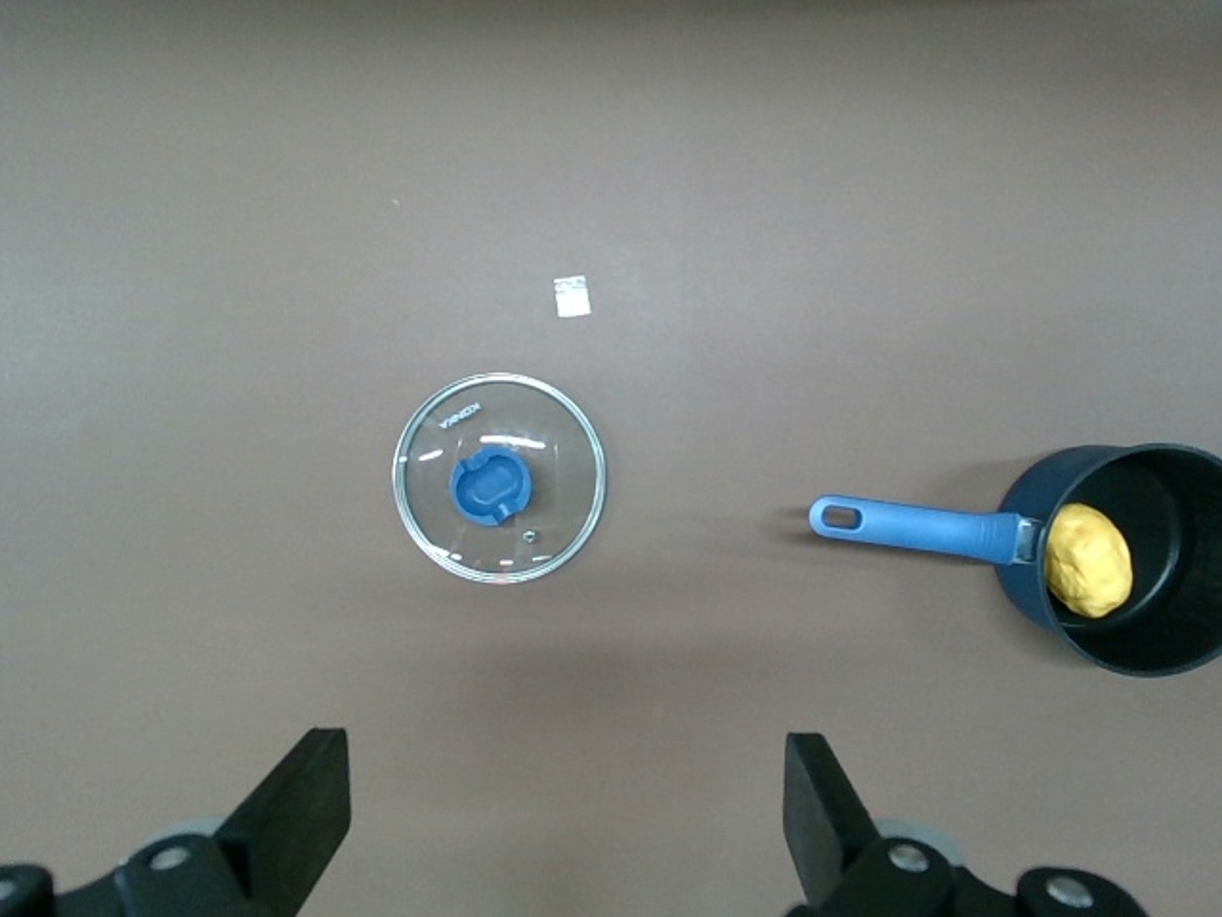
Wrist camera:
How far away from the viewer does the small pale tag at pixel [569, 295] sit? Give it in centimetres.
roughly 59.0cm
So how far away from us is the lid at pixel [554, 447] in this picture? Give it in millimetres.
roughly 602mm
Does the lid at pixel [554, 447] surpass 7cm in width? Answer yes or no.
yes
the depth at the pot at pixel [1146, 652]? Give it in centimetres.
roughly 56.0cm
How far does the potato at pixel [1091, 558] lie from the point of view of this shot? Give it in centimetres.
roughly 55.0cm
